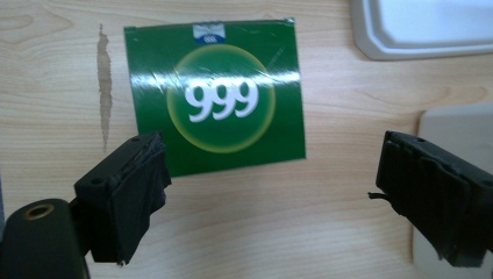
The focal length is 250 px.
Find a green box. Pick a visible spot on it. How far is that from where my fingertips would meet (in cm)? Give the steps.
Where the fingertips would meet: pixel (268, 156), depth ≈ 11.4 cm
Green box: pixel (214, 70), depth ≈ 12.5 cm
Forward = object depth - fingertip depth = 12.5 - 11.4 = 1.1 cm
Right of the fingertips ≈ -2.5 cm
Down from the fingertips ≈ -4.2 cm
Distance = √(forward² + right² + down²) = √(1.1² + (-2.5)² + (-4.2)²) = 5.0 cm
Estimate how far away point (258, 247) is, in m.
0.216
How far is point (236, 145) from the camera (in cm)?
13.0
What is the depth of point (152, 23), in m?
0.191
